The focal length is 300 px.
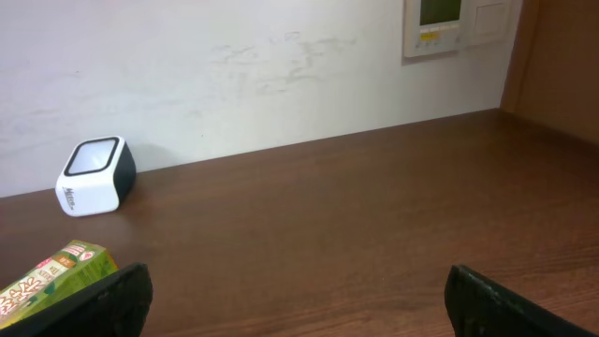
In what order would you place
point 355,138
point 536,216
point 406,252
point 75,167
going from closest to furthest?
point 406,252 → point 536,216 → point 75,167 → point 355,138

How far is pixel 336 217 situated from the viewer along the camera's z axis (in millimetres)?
406

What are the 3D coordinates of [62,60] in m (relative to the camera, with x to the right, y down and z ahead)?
(-0.393, -0.179, 0.503)

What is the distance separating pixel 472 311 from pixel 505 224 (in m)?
0.34

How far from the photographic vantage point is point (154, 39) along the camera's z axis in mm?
513

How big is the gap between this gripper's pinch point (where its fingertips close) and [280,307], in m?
0.22

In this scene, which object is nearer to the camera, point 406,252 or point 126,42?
point 406,252

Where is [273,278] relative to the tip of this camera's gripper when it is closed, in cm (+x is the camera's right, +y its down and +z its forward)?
(-2.5, 8.5, 23.1)

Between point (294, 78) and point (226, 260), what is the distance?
367mm

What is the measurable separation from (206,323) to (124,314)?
235 millimetres

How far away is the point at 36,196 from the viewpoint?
22.52 inches

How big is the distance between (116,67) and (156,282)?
384 millimetres

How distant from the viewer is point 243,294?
311mm

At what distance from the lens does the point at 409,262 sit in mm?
322

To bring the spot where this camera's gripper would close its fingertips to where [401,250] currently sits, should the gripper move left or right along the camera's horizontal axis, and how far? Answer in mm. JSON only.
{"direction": "right", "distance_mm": 118}

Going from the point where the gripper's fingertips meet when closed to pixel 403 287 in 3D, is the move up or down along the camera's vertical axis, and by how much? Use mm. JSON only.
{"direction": "down", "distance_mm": 83}

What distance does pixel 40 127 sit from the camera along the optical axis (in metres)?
0.54

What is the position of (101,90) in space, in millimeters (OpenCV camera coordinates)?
(-346, -136, 533)

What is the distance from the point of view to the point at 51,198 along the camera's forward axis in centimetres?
55.3

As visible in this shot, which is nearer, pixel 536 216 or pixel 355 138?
pixel 536 216

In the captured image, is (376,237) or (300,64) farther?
(300,64)

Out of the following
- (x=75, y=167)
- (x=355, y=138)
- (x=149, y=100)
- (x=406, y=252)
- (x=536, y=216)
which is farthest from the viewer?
(x=355, y=138)

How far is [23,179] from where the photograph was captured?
57.9 centimetres

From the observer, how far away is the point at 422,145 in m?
0.57

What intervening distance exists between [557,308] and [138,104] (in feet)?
2.10

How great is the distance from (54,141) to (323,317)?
1.908ft

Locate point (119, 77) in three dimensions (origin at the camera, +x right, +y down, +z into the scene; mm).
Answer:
(-312, -158, 529)
